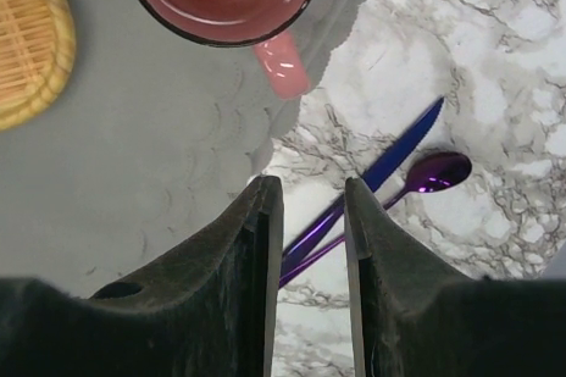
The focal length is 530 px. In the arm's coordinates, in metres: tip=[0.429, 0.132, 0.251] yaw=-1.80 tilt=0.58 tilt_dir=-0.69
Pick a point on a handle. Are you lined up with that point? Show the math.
Handle: at (276, 51)
Going straight down, the gripper lands at: (230, 34)
Error right in the picture: about 0.012 m
Error up in the picture: about 0.011 m, ignoring height (the point only appears below the landing spot because of the viewpoint)
Picture right, in the arm's axes = (cos(yaw), sin(yaw)) = (cos(-1.80), sin(-1.80)) = (-0.227, -0.974)
Picture up, in the arm's axes = (-sin(yaw), cos(yaw)) = (0.974, -0.227)
Move = error right * picture right + error up * picture up = 0.012 * (-0.227, -0.974) + 0.011 * (0.974, -0.227) = (0.008, -0.014) m
Goal = tip + move = (0.429, 0.132) + (0.008, -0.014) = (0.437, 0.118) m
Distance to move = sqrt(0.008^2 + (-0.014)^2) = 0.016 m
Lined up (within 0.02 m)? 0.016 < 0.02, so yes
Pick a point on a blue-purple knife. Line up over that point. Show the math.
Blue-purple knife: at (383, 167)
Going straight down, the gripper lands at: (230, 34)
Error right in the picture: about 0.114 m
Error up in the picture: about -0.118 m
Picture right, in the arm's axes = (cos(yaw), sin(yaw)) = (cos(-1.80), sin(-1.80)) = (-0.227, -0.974)
Picture up, in the arm's axes = (-sin(yaw), cos(yaw)) = (0.974, -0.227)
Move = error right * picture right + error up * picture up = 0.114 * (-0.227, -0.974) + (-0.118) * (0.974, -0.227) = (-0.141, -0.084) m
Goal = tip + move = (0.429, 0.132) + (-0.141, -0.084) = (0.288, 0.048) m
Distance to move = sqrt((-0.141)^2 + (-0.084)^2) = 0.164 m
Lined up to begin with (within 0.02 m)? 0.164 >= 0.02, so no
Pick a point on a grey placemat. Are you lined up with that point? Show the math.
Grey placemat: at (56, 200)
Going straight down, the gripper lands at: (230, 34)
Error right in the picture: about -0.126 m
Error up in the picture: about -0.105 m
Picture right, in the arm's axes = (cos(yaw), sin(yaw)) = (cos(-1.80), sin(-1.80)) = (-0.227, -0.974)
Picture up, in the arm's axes = (-sin(yaw), cos(yaw)) = (0.974, -0.227)
Move = error right * picture right + error up * picture up = -0.126 * (-0.227, -0.974) + (-0.105) * (0.974, -0.227) = (-0.074, 0.147) m
Goal = tip + move = (0.429, 0.132) + (-0.074, 0.147) = (0.355, 0.279) m
Distance to move = sqrt((-0.074)^2 + 0.147^2) = 0.165 m
Lined up (within 0.02 m)? 0.165 >= 0.02, so no
